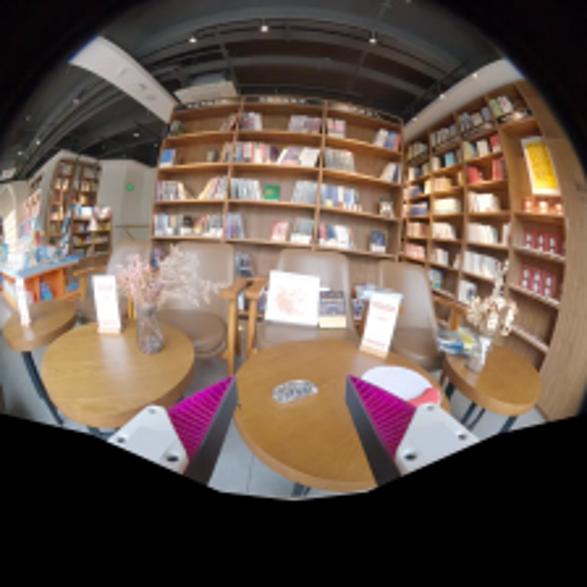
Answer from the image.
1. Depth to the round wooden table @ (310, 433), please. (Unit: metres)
0.409 metres
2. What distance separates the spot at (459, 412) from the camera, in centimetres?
103.4 centimetres
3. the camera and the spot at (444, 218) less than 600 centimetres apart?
Yes
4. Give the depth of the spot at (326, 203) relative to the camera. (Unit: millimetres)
2096 millimetres
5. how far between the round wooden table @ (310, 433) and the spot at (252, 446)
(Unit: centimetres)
12.2 centimetres
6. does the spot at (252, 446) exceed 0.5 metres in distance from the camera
No
